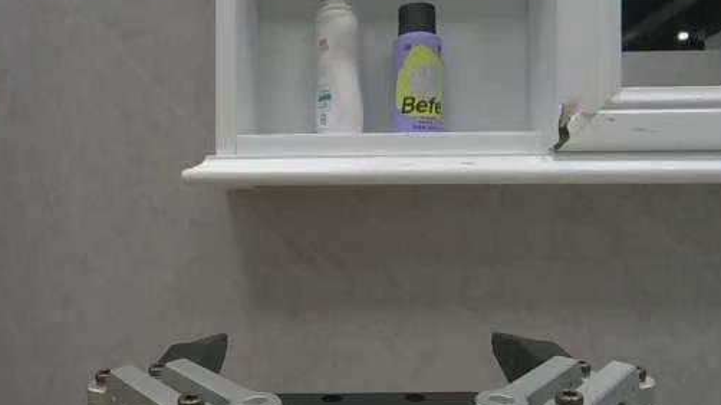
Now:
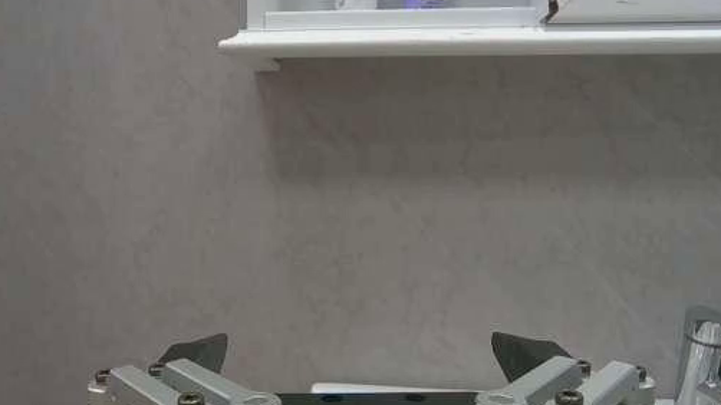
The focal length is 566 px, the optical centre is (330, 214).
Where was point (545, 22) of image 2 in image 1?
[554, 150]
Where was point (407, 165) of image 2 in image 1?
[399, 295]
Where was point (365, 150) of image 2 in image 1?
[351, 277]
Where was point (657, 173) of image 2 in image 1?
[679, 303]
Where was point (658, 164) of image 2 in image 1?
[680, 293]
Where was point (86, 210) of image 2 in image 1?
[33, 343]
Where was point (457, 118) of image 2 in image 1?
[454, 242]
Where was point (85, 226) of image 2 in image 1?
[31, 361]
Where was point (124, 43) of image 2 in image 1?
[81, 157]
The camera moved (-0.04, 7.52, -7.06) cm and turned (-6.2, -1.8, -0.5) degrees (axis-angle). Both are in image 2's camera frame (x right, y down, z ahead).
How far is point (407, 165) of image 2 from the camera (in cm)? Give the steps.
Match in image 1: (399, 295)
Lens distortion: small
Without the rotation = (399, 295) rotated by (6.2, 1.8, 0.5) degrees = (416, 234)
Disparity in y = 234 − 165 = 69 px
Pixels from centre = 234 − 214 = 20 px
Depth = (focal length × move down − pixels from centre × move ahead) ÷ disparity = (566 × 7.52 − 20 × (-7.06)) ÷ 69 = (4256.32 − (-141.2)) ÷ 69 = 4397.52 ÷ 69 = 63.7 cm
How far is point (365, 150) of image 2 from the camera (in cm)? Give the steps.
Match in image 1: (351, 277)
Lens distortion: small
Without the rotation = (351, 277) rotated by (6.2, 1.8, 0.5) degrees = (368, 216)
Disparity in y = 216 − 150 = 66 px
Pixels from centre = 216 − 214 = 2 px
Depth = (focal length × move down − pixels from centre × move ahead) ÷ disparity = (566 × 7.52 − 2 × (-7.06)) ÷ 66 = (4256.32 − (-14.12)) ÷ 66 = 4270.44 ÷ 66 = 64.7 cm
